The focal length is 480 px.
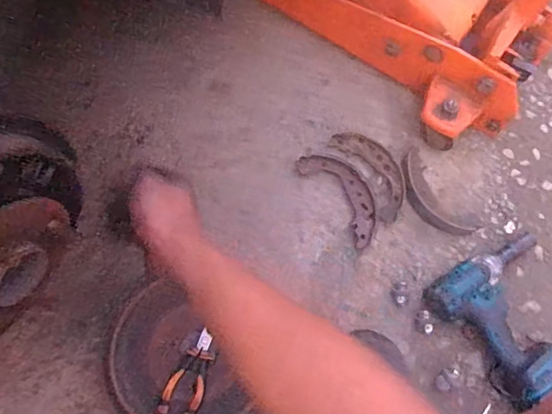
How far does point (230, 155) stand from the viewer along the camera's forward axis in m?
0.814

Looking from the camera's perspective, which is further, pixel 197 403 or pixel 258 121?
pixel 258 121

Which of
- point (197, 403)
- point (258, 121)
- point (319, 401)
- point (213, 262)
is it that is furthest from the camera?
point (258, 121)

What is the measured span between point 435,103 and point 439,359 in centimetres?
40.0

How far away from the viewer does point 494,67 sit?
0.686 meters

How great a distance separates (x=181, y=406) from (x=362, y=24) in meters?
0.646

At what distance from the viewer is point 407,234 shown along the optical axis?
0.775 metres

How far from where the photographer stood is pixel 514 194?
31.61 inches

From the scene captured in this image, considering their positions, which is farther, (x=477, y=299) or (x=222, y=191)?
(x=222, y=191)

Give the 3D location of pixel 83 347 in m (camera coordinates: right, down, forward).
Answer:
(-0.270, 0.199, 0.714)

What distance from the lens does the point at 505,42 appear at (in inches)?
26.51

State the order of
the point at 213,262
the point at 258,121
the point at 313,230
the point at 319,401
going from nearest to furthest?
the point at 319,401 < the point at 213,262 < the point at 313,230 < the point at 258,121

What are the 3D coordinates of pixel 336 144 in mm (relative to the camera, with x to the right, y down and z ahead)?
(104, -106, 800)

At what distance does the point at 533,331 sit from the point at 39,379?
0.731 meters

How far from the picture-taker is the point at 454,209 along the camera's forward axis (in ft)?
2.555

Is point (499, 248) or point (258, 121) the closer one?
point (499, 248)

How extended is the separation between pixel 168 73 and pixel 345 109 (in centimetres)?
30.5

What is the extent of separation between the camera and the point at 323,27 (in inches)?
32.66

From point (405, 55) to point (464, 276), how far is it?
36.7cm

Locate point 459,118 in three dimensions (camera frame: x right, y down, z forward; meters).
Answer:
(0.292, -0.141, 0.735)

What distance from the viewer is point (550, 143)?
0.839 meters

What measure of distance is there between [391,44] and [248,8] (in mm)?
251

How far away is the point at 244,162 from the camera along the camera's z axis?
32.02 inches
